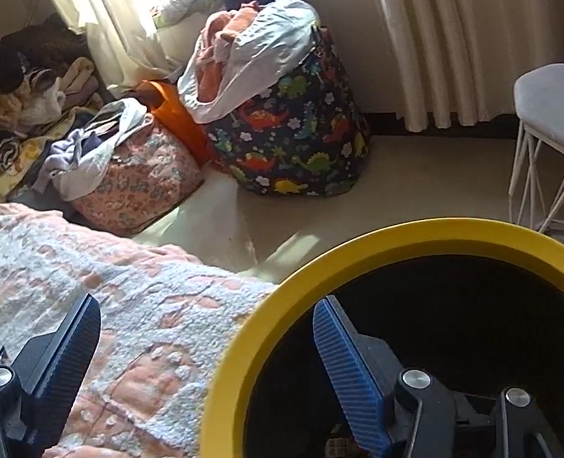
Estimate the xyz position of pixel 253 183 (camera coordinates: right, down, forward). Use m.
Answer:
(-0.098, -0.154, 1.295)

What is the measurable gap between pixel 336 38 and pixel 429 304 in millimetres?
1162

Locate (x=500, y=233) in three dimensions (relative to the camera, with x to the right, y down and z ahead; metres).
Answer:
(0.163, 0.006, 0.247)

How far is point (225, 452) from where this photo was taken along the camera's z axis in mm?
181

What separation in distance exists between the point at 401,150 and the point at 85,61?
1.51 metres

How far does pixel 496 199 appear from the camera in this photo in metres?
0.99

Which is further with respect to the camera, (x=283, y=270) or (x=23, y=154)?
(x=23, y=154)

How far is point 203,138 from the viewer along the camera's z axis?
5.380 feet

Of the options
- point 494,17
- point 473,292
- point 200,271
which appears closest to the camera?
point 473,292

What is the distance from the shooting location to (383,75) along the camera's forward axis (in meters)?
1.21

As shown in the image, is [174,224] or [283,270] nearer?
[283,270]

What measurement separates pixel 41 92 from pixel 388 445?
1.84m

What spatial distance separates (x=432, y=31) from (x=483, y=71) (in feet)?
0.68

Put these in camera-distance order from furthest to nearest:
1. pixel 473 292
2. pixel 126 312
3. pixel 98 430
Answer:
1. pixel 126 312
2. pixel 473 292
3. pixel 98 430

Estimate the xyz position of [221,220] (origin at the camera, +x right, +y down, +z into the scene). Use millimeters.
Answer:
(-213, -31, 1332)

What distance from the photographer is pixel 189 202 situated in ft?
4.92

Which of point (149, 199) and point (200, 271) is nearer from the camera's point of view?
point (200, 271)

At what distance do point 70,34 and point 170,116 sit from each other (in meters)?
0.80

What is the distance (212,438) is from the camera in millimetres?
187

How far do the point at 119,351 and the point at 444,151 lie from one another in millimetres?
1220

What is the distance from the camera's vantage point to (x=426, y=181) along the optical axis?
1141 mm

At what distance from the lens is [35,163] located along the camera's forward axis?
141.4 centimetres

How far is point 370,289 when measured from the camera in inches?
11.12
